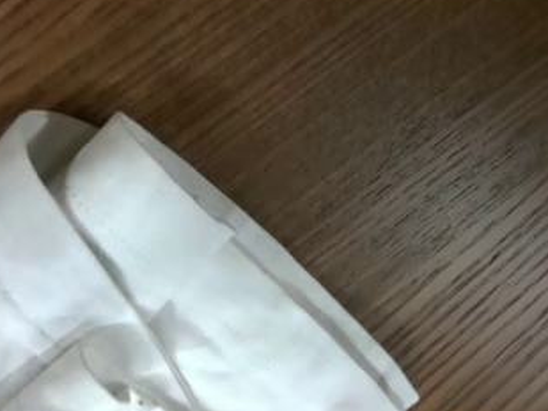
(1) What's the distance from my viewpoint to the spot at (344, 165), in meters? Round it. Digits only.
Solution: 0.17
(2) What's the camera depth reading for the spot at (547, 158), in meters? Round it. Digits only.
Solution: 0.19
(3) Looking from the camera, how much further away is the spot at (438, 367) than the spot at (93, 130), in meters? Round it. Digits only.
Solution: 0.05
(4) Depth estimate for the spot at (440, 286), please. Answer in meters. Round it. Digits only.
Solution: 0.19
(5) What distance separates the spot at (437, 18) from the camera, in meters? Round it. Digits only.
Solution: 0.17
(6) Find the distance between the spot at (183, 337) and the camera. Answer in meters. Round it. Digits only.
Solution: 0.16
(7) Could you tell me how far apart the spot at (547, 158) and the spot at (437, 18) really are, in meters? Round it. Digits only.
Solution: 0.06
